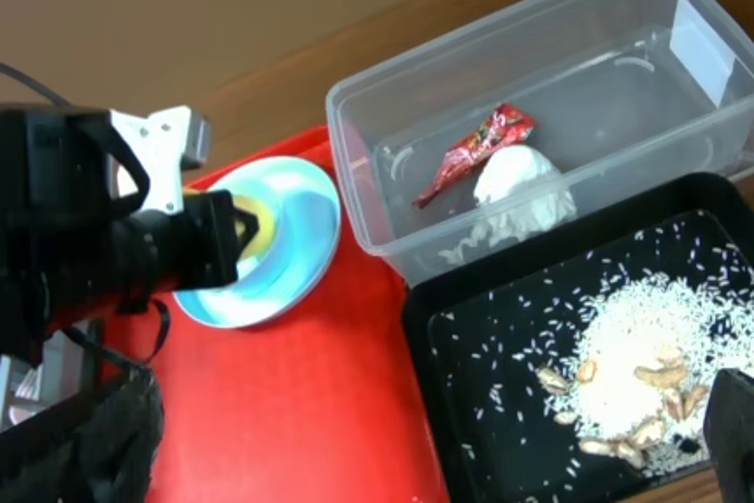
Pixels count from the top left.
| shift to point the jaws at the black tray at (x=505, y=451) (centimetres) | right: 5, then down: 27 |
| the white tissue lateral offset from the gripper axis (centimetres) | right: 7 |
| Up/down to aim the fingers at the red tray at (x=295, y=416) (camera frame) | down |
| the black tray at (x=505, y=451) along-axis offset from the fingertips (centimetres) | 21 |
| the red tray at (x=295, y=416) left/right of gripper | left |
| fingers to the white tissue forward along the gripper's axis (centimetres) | 37 |
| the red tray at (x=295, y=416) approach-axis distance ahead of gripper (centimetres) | 27 |
